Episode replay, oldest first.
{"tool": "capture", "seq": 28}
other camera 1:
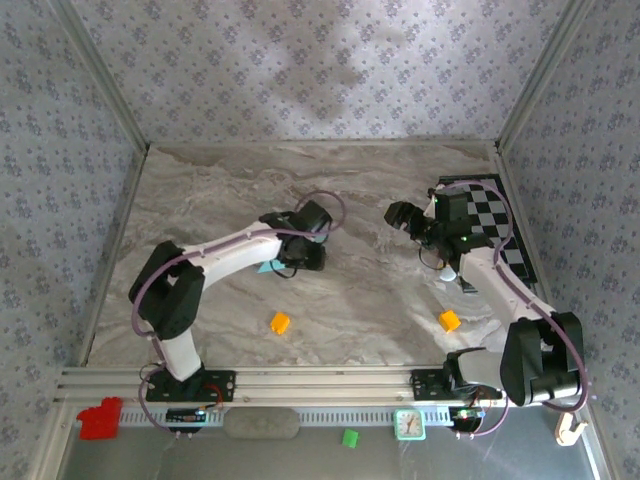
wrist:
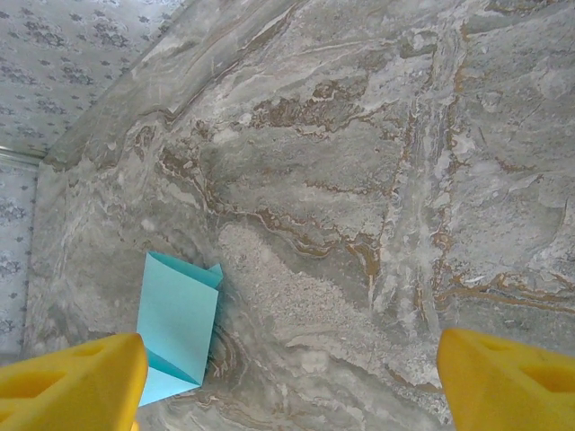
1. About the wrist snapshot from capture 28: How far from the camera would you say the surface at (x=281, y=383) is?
0.268 m or so.
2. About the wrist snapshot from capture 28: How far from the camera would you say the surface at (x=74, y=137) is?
Maybe 0.637 m.
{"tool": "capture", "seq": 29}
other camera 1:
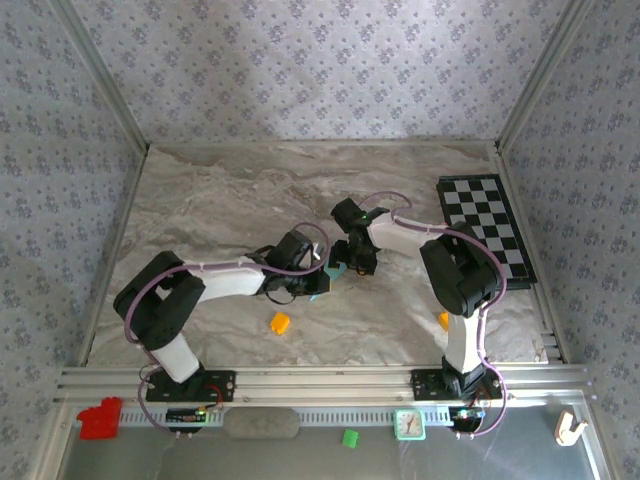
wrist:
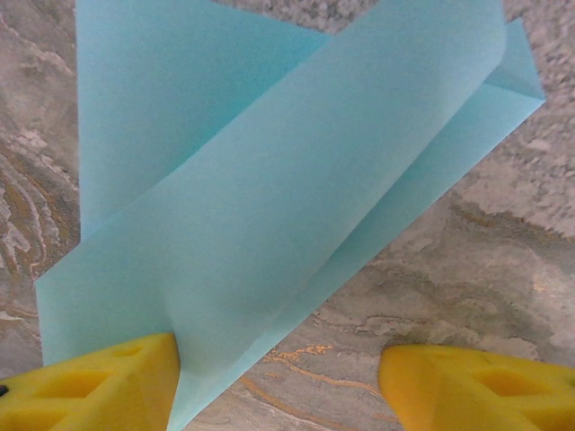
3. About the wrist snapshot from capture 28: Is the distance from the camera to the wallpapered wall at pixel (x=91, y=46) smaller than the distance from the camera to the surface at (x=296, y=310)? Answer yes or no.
no
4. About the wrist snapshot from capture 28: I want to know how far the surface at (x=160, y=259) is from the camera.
It's roughly 0.357 m from the lens.
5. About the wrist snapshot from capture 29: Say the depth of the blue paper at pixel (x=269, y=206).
I'd estimate 0.076 m.
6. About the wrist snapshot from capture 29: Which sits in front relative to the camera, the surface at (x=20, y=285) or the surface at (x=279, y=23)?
the surface at (x=279, y=23)
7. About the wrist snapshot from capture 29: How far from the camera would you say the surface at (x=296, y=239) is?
0.078 m.
